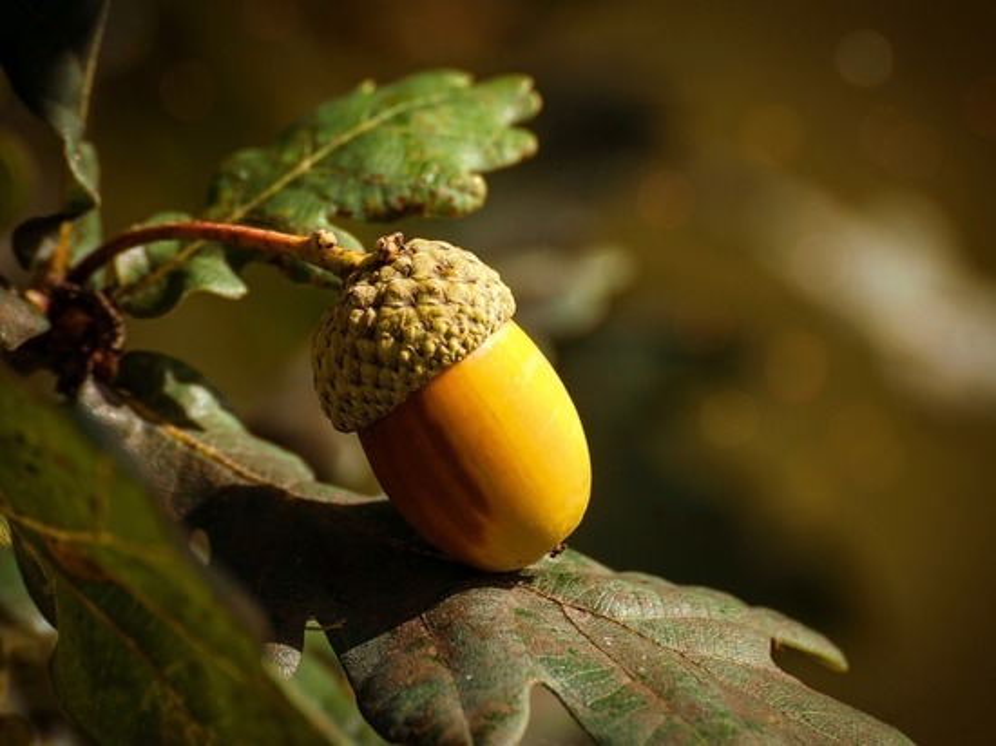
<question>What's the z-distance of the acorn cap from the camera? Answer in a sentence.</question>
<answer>The acorn cap sits 142 millimeters from the camera.</answer>
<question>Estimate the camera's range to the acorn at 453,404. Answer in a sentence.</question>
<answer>From the lens, the acorn at 453,404 is about 141 millimeters away.</answer>
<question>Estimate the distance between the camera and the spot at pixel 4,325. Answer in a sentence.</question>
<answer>The distance between the lens and the spot at pixel 4,325 is 146 millimeters.</answer>
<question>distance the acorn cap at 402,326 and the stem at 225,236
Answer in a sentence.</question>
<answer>The real-world distance between the acorn cap at 402,326 and the stem at 225,236 is approximately 19 millimeters.</answer>
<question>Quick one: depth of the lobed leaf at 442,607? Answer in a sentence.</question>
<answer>The camera sees the lobed leaf at 442,607 at a depth of 139 millimeters.</answer>
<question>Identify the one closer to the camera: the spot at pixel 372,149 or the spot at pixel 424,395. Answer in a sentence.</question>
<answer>Comparing the spot at pixel 372,149 and the spot at pixel 424,395, the smaller distance from the camera belongs to the spot at pixel 424,395.</answer>
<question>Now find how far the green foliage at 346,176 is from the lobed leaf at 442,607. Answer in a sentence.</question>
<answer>The Euclidean distance from the lobed leaf at 442,607 to the green foliage at 346,176 measures 46 millimeters.</answer>
